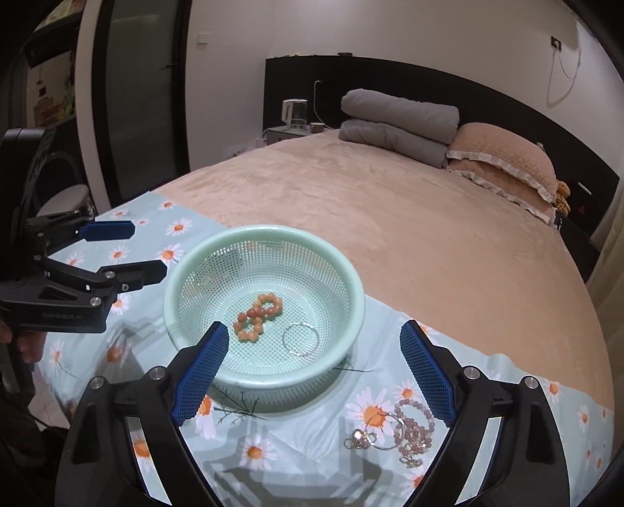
Measured in 3D, the distance from pixel (113, 256) to pixel (462, 124) is 1671 mm.
From where the picture was taken, pixel (148, 112) is about 1101 mm away.
Pixel (445, 268) lies at roughly 406 mm from the camera.
Taking depth into account, pixel (286, 249) and pixel (147, 380) are 269 mm apart.
The estimated depth of pixel (318, 408) from the camera is 217 mm.
